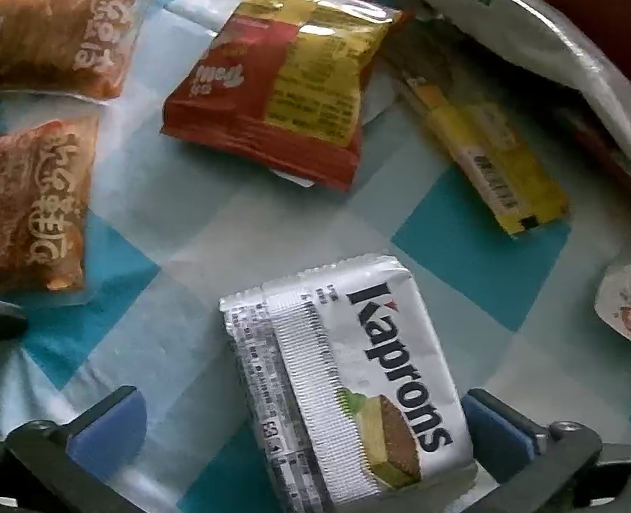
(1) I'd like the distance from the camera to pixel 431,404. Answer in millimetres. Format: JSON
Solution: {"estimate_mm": 132}
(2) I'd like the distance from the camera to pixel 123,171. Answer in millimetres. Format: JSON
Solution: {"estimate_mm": 182}
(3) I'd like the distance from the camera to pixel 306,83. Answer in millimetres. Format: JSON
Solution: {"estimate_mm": 170}
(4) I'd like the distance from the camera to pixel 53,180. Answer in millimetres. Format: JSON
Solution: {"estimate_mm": 171}
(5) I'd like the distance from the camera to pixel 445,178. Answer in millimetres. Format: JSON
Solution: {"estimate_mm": 187}
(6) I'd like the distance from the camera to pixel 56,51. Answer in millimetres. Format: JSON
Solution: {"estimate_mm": 188}
